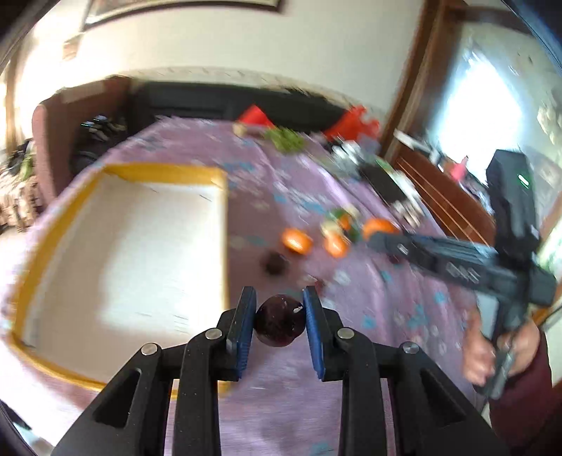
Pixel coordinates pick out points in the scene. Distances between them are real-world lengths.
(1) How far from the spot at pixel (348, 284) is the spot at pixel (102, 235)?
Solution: 33.6 cm
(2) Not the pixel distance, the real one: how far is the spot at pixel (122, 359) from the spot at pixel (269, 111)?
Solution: 160.4 cm
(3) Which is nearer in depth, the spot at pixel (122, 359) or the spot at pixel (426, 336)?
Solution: The spot at pixel (122, 359)
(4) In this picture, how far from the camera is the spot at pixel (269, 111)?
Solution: 137.2 cm
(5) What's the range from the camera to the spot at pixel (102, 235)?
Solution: 21.5 cm
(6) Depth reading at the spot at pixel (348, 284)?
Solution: 27.0 cm
